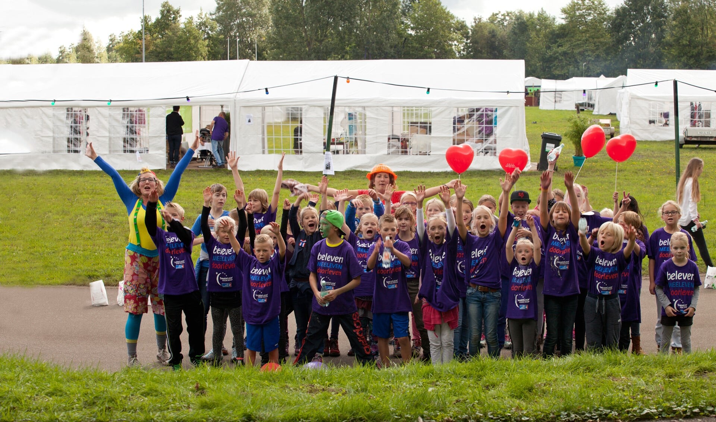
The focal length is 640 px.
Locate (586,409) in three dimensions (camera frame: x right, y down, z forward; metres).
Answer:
(1.60, 1.39, 4.48)

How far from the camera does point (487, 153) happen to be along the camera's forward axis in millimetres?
19281

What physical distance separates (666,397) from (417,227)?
2555mm

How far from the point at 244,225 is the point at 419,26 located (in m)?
63.8

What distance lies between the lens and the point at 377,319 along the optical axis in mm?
5988

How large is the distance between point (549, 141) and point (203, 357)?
14.4m

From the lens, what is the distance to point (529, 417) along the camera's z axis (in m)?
4.39

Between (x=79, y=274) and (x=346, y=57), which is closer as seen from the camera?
(x=79, y=274)

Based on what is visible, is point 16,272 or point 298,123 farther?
point 298,123

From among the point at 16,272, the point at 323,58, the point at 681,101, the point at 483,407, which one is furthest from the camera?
the point at 323,58

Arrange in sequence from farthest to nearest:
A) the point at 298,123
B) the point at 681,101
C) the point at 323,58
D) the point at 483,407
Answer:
the point at 323,58 > the point at 681,101 > the point at 298,123 > the point at 483,407

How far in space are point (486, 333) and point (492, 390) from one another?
131 centimetres

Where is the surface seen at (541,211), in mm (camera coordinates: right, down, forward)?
(1753, 2, 6121)

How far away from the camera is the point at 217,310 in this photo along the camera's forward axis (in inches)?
239

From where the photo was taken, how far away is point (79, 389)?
15.0 feet

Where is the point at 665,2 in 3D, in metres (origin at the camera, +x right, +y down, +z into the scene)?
(33.98, -22.99, 70.62)

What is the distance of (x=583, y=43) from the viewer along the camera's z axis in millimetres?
74875

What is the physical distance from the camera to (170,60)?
51.9 m

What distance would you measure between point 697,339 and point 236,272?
4.93 meters

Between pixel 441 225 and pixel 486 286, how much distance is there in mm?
699

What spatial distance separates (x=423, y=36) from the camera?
65250mm

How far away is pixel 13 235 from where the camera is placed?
1077 cm

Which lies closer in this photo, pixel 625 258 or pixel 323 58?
pixel 625 258
